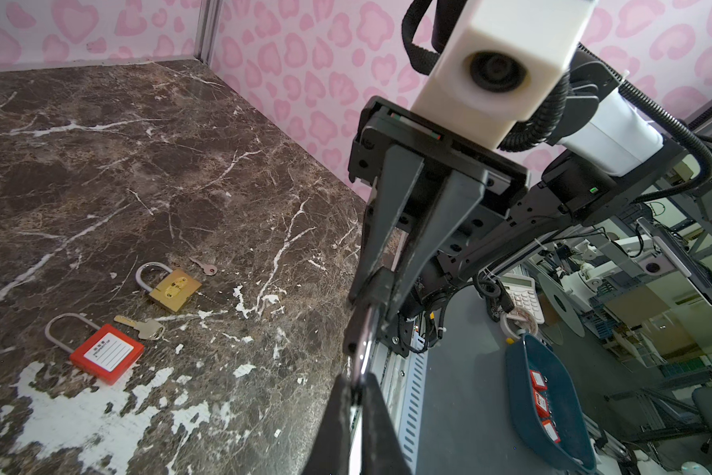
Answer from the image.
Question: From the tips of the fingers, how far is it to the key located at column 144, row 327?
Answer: The gap from the gripper tips to the key located at column 144, row 327 is around 34.2 cm.

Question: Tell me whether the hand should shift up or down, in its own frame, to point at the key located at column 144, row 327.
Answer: In gripper coordinates, the vertical direction toward the key located at column 144, row 327 is down.

